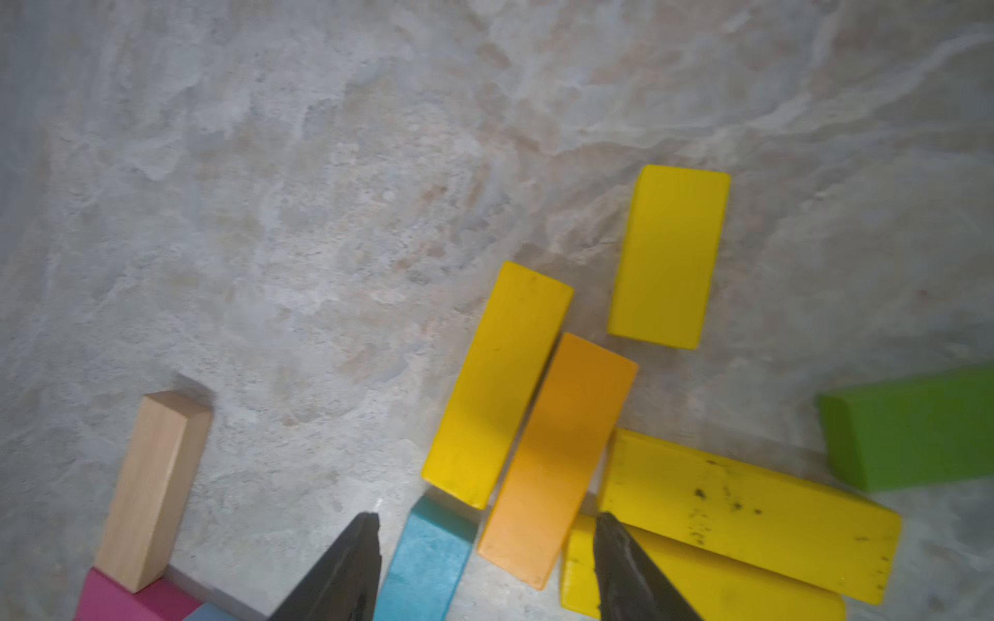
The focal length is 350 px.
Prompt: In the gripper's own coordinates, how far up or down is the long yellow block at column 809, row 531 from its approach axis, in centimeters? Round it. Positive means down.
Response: 3

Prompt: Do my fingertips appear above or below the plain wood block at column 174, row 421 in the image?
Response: below

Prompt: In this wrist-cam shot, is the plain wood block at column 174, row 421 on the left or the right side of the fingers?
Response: left

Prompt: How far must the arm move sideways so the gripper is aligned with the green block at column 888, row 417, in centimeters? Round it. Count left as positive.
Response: -13

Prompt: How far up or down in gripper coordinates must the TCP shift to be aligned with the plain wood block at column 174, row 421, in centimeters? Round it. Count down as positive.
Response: 3

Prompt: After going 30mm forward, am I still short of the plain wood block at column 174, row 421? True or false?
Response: true

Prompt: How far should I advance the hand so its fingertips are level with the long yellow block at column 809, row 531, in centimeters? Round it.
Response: 2

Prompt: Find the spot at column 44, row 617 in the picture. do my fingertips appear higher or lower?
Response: higher

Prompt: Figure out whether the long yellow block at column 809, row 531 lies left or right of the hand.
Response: right

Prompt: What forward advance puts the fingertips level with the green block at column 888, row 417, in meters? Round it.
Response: 0.03

